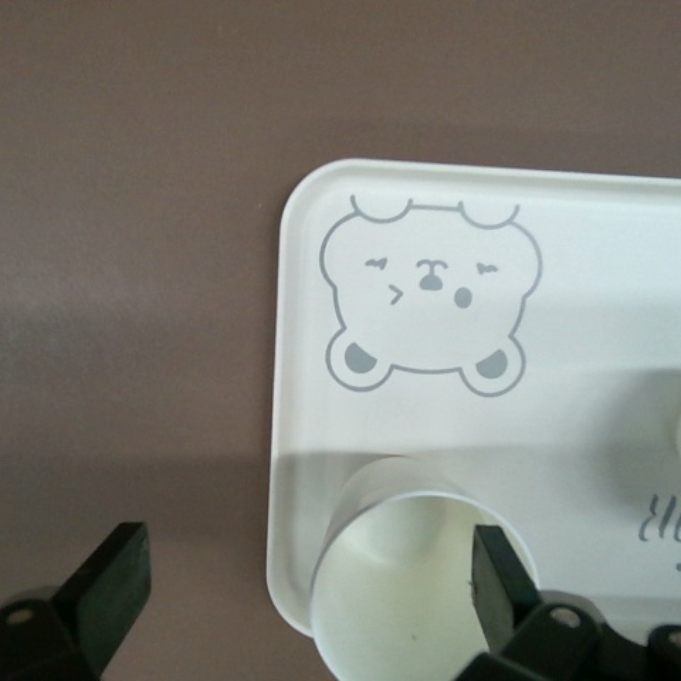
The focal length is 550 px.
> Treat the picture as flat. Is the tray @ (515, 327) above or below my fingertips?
above
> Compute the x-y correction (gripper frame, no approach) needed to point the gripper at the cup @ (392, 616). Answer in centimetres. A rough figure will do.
3 cm to the right and 6 cm down
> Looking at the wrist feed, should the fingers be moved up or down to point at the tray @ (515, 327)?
up
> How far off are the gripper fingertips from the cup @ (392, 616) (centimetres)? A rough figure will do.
approximately 9 cm
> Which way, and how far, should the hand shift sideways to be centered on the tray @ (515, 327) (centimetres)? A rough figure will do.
9 cm to the right
